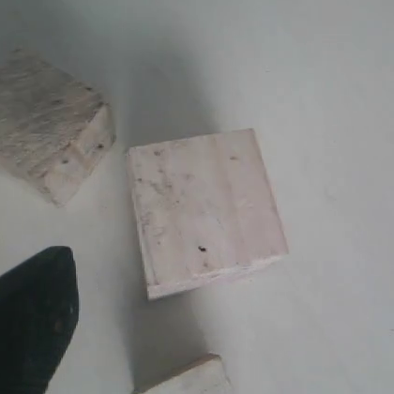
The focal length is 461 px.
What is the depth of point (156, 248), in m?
0.186
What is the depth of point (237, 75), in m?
0.298
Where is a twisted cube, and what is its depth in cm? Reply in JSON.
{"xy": [38, 123], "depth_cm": 20.9}
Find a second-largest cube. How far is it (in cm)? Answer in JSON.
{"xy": [207, 212], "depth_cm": 19.5}
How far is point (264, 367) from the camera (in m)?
0.232
